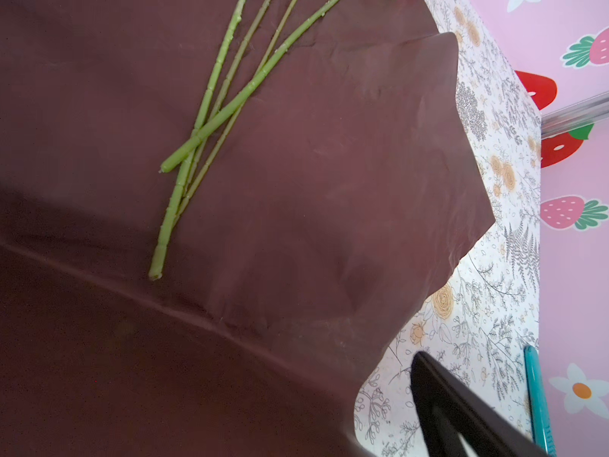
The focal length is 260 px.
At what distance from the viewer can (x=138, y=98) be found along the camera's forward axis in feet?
0.480

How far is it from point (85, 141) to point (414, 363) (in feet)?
0.606

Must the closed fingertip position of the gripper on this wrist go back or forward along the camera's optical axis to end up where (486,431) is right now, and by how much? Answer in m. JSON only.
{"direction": "back", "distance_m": 0.030}

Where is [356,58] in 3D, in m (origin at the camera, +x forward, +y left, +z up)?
(0.258, -0.051, 0.159)

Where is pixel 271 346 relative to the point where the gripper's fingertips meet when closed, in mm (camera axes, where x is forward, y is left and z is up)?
(81, 15, -27)

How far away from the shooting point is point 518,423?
344mm

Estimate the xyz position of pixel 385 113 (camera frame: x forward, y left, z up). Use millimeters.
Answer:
(274, -84, 114)

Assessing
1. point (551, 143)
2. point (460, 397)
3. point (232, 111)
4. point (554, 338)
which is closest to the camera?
point (460, 397)

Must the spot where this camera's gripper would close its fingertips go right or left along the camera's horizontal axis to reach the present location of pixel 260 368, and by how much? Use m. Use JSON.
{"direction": "left", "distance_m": 0.022}

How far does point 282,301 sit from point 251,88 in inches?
5.89

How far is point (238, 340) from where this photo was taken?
6.46 inches

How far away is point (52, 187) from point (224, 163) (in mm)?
91

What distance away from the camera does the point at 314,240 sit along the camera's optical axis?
0.205m

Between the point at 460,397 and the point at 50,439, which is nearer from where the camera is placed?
the point at 460,397

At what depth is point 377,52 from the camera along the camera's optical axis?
0.913 ft

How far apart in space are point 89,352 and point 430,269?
0.290m

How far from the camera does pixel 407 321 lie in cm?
25.5

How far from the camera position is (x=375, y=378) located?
0.224m

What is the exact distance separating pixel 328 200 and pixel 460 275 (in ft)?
0.666

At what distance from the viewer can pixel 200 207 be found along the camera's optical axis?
0.522 feet

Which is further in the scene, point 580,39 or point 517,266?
point 580,39

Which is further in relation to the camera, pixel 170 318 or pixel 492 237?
pixel 492 237

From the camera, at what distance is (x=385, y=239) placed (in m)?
0.251

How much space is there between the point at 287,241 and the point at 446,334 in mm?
213

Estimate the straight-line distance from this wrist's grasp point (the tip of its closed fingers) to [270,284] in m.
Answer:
0.087

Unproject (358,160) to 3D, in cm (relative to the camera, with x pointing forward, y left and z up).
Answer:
(24.4, -5.0, 6.0)

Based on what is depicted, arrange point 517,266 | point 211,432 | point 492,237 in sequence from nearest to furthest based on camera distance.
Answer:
point 211,432 → point 492,237 → point 517,266
